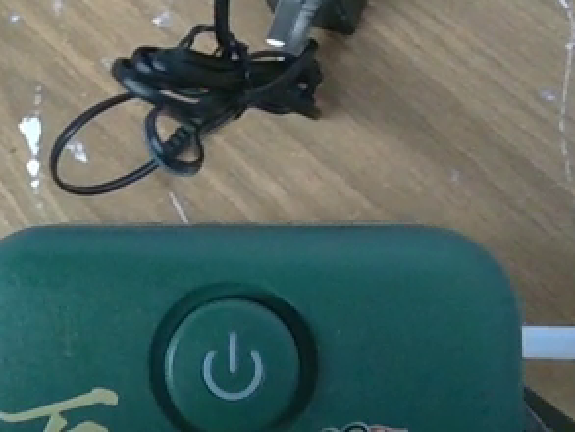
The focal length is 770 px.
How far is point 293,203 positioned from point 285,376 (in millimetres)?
144

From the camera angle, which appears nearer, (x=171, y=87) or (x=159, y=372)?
(x=159, y=372)

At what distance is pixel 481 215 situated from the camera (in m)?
0.201

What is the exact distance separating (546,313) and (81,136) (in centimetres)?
14.2

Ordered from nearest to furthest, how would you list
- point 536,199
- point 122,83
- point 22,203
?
1. point 122,83
2. point 536,199
3. point 22,203

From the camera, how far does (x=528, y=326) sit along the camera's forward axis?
0.193 meters

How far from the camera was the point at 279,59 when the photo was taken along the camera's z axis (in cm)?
19.5

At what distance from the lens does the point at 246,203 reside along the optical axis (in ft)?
0.713

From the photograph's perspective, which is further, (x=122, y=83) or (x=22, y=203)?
(x=22, y=203)

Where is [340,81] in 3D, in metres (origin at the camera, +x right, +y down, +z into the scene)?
(0.015, -0.038, 0.217)

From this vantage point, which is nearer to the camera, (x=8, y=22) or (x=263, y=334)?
(x=263, y=334)

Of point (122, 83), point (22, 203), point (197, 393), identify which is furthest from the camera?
point (22, 203)

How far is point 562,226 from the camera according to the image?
0.195 meters

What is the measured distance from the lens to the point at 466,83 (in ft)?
0.684

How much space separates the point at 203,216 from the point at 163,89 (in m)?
0.061

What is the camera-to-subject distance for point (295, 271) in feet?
0.237

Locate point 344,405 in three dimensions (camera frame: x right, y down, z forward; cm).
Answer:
(0.5, 1.7, 7.2)

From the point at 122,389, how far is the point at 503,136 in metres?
0.154

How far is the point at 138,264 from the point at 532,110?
6.11 inches

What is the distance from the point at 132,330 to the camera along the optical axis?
0.072 meters

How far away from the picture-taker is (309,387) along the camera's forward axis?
7.2 cm

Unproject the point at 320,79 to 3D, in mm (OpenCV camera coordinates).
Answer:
(9, -37, 209)

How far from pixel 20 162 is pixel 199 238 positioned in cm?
18.3
